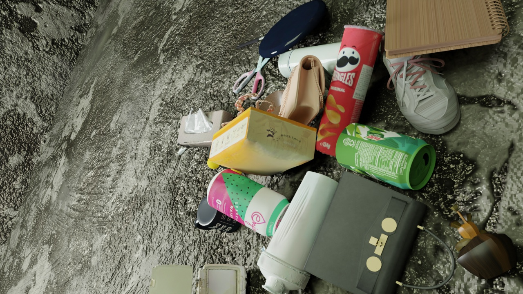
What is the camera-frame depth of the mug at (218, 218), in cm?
86.5
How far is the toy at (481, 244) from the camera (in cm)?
49.7
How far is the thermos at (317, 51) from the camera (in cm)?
81.5
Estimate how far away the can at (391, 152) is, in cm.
62.4
